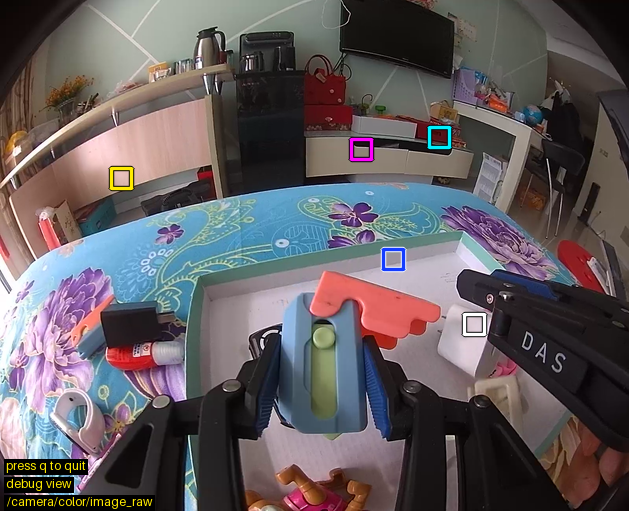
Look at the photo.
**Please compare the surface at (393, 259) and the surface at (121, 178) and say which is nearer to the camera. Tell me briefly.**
Going with the surface at (393, 259).

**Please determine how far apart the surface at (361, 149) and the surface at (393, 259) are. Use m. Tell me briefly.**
Straight line: 1.203 metres.

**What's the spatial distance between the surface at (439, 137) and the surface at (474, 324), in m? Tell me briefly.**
About 1.784 metres, straight-line.

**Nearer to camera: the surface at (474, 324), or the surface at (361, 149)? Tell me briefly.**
The surface at (474, 324), I think.

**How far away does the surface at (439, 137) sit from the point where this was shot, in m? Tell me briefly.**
About 1.359 metres.

